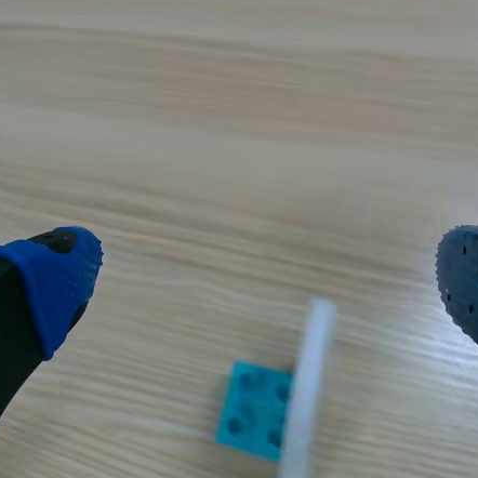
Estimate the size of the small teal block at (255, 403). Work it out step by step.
Physical size ≈ 3.2 cm
Endpoints: (245, 452), (264, 367)
Apparent size = sqrt((264 - 245)^2 + (452 - 367)^2) = 87 px
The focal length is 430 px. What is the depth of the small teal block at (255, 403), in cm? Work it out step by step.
Depth = focal length * physical size / apparent size = 430 * 3.2 / 87 = 15.8 cm
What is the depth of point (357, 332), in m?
0.196
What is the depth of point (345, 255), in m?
0.214
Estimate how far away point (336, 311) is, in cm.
20.2
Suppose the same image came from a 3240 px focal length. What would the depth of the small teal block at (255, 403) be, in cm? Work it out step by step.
Depth = focal length * physical size / apparent size = 3240 * 3.2 / 87 = 119.2 cm
